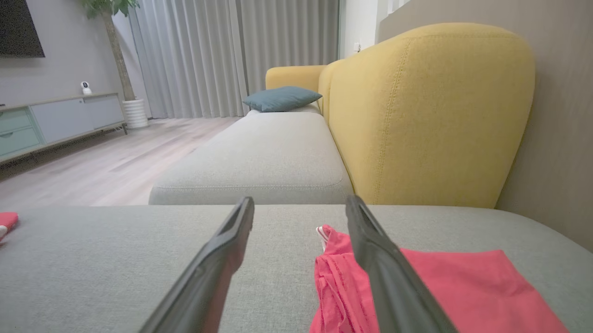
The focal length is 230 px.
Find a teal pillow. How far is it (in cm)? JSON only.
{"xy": [279, 100], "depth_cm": 159.5}
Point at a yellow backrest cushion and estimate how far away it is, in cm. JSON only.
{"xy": [431, 97], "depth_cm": 41.7}
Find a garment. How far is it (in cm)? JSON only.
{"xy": [491, 302], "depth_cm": 18.6}
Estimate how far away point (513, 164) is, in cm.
48.4
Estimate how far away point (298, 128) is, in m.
1.041
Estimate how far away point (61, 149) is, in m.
2.260
